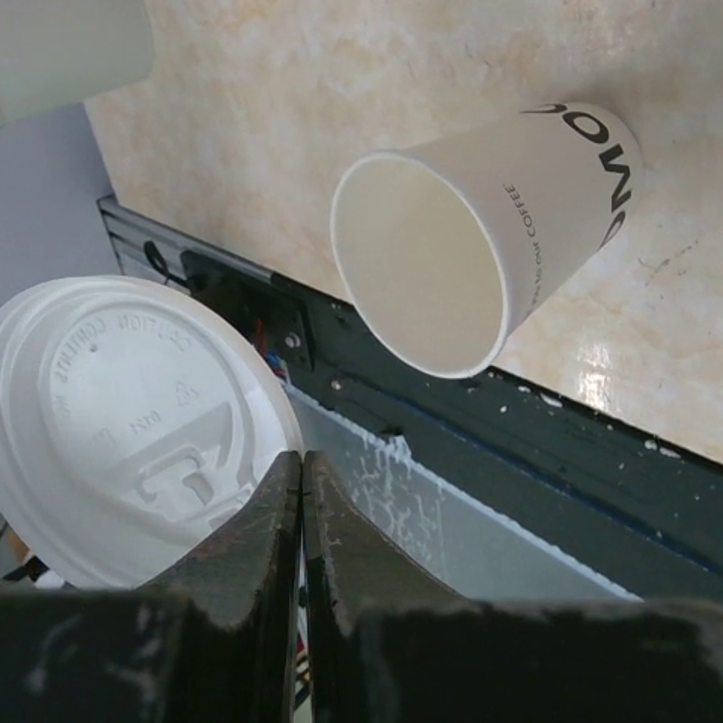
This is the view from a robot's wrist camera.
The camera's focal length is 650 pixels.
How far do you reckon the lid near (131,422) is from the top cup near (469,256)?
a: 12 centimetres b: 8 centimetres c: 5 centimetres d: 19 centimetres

d

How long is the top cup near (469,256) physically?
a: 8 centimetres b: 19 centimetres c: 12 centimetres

c

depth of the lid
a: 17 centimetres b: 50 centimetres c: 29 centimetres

a

